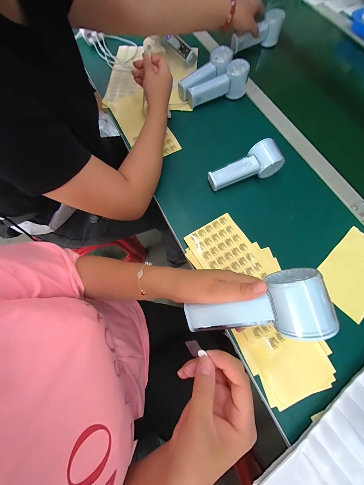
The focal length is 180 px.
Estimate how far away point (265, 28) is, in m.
0.507
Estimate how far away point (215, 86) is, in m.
0.439
